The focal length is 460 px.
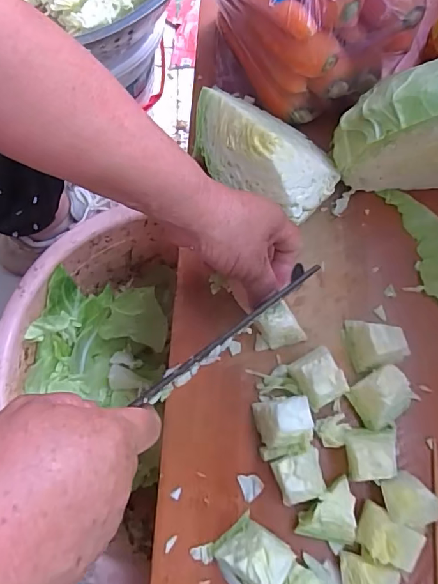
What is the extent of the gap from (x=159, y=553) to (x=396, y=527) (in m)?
0.168

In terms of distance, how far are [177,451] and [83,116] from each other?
0.278m

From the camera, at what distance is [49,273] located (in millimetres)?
532

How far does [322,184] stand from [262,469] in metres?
0.237

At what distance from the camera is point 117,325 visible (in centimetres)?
58.7

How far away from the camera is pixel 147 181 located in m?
0.287

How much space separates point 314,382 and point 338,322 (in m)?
0.073

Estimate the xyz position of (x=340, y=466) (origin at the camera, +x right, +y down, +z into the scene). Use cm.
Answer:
(8.8, 12.0, 41.0)

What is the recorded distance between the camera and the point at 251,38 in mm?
421

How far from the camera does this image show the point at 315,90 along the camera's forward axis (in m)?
0.418

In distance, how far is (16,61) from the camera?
208mm

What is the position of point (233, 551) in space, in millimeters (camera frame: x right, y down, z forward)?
(5, 165, 372)

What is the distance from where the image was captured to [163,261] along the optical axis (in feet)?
2.160

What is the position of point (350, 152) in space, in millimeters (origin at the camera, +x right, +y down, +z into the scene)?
(110, -128, 392)

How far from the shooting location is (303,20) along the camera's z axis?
34.0 cm

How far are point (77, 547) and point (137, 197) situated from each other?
19.0 cm

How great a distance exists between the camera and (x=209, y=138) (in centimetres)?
42.5

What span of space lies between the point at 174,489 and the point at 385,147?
0.317 metres
